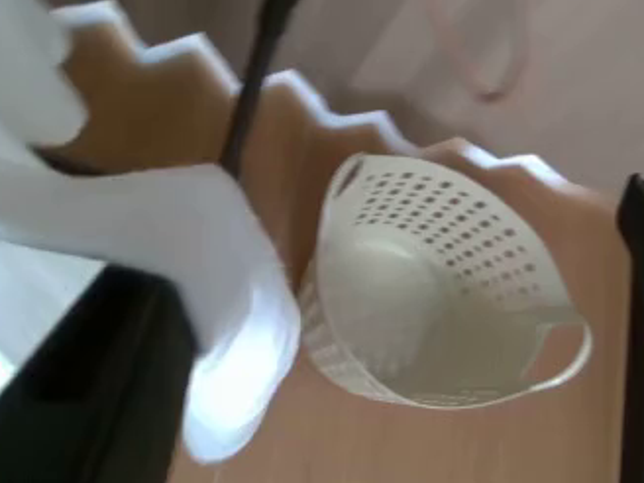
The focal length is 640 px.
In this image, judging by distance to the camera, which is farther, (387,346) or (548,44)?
(387,346)

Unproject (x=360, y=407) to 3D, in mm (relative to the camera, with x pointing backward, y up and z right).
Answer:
(-1253, -324, 78)

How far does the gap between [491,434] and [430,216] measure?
19.03 inches

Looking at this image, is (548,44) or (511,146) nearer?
(548,44)

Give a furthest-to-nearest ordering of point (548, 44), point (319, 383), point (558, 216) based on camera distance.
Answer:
point (558, 216), point (319, 383), point (548, 44)

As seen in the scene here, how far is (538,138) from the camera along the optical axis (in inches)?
52.30

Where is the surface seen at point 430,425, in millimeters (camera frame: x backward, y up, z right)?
(-1279, -370, 223)

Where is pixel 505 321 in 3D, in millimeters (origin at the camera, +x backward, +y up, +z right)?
(-1146, -145, 338)

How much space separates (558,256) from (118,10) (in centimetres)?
108.6

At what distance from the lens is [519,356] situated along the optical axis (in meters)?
1.066

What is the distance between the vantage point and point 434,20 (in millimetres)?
1080

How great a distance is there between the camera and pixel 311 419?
1.223m

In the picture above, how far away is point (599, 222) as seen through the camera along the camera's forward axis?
1515 mm

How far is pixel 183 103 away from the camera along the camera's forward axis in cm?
132.7

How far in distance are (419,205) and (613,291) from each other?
2.056 ft

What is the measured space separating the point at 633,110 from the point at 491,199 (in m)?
0.352

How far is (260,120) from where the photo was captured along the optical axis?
135.9 cm

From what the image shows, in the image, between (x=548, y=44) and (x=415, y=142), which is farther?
(x=415, y=142)

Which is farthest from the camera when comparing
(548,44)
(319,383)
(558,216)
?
(558,216)

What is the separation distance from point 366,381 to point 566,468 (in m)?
0.662

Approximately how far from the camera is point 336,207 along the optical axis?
3.384 feet

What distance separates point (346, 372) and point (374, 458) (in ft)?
1.057

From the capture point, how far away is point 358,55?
1202 mm
